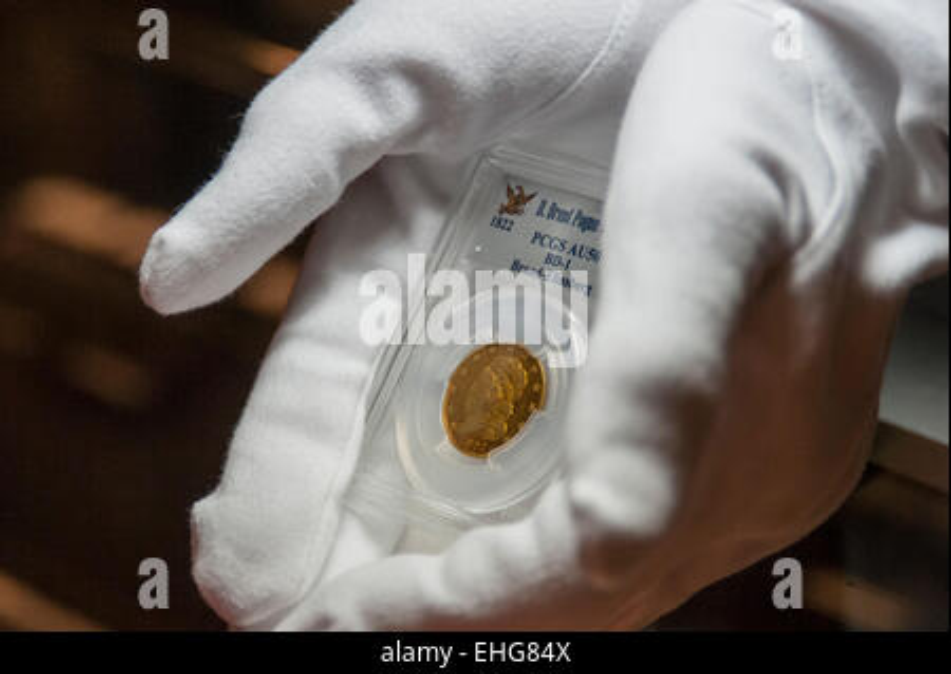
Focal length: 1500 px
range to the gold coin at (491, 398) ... 0.300 meters
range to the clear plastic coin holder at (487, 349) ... 0.304 meters
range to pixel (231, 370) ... 0.361 meters
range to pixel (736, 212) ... 0.245 meters
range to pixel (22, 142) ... 0.380 meters
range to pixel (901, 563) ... 0.296 meters
